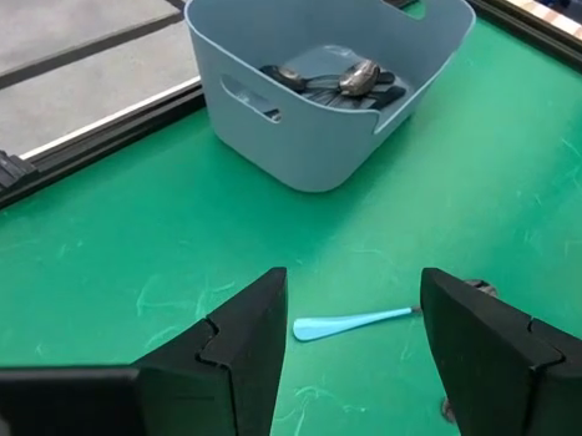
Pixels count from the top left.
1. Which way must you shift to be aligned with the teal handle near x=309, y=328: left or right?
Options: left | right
left
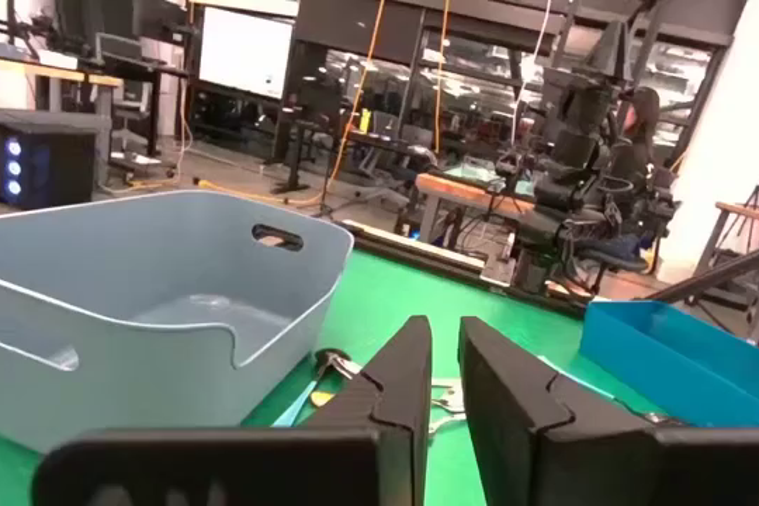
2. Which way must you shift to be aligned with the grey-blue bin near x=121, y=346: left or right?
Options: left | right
left
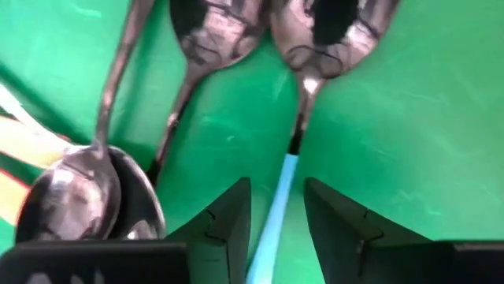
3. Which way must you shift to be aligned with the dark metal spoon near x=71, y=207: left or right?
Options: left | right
left
